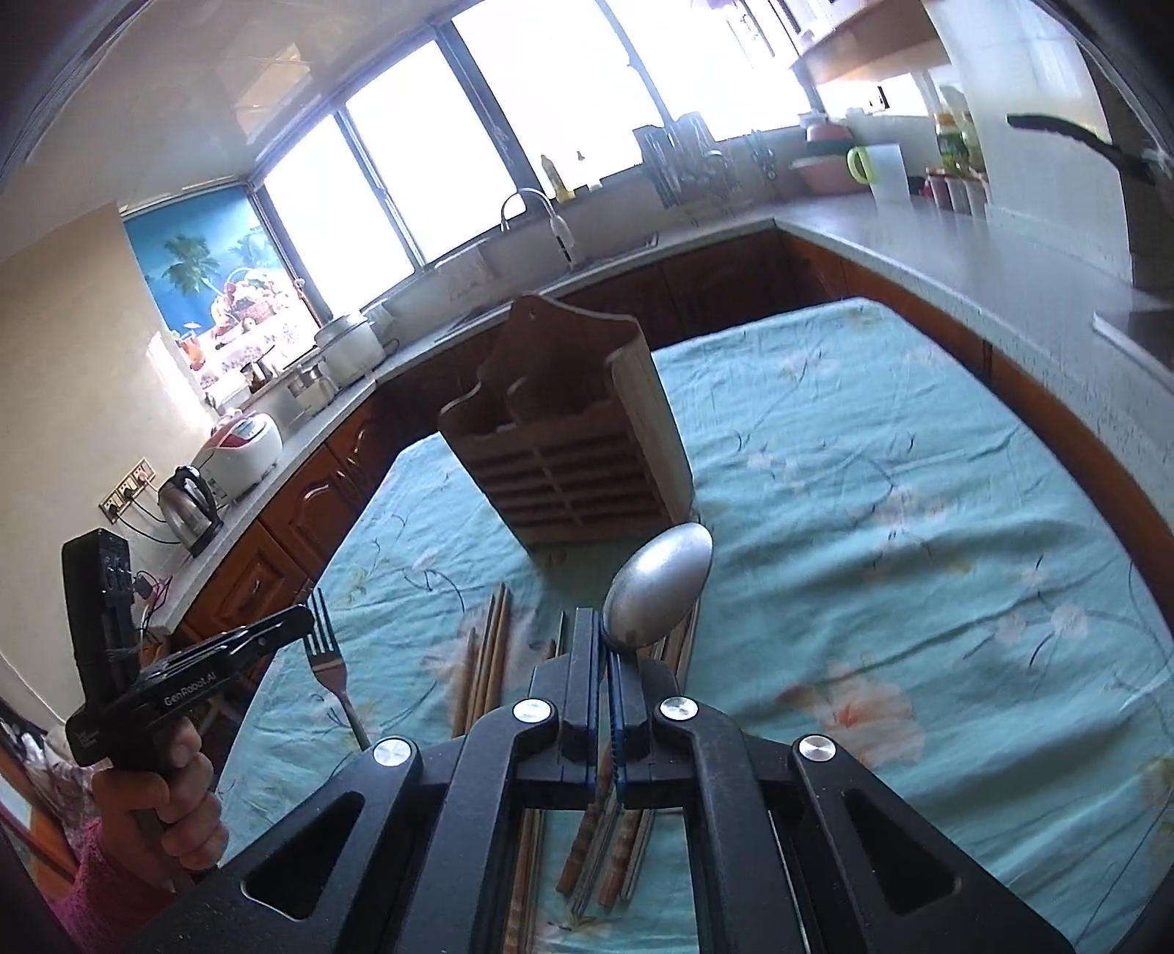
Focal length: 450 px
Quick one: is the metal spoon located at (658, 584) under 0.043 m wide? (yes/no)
Yes
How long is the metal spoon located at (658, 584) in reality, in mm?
I'd guess 36 mm.
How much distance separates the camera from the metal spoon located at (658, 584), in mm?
About 103 mm from the camera.
